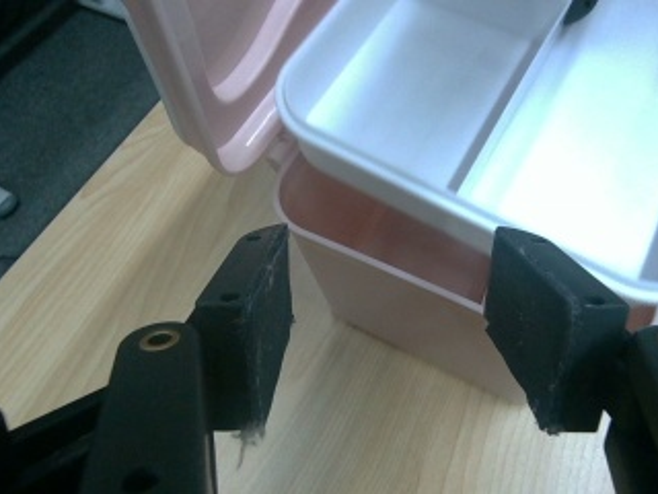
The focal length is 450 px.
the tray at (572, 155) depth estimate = 7.5 inches.
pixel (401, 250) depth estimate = 12.0 inches.
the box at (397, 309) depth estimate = 8.2 inches.
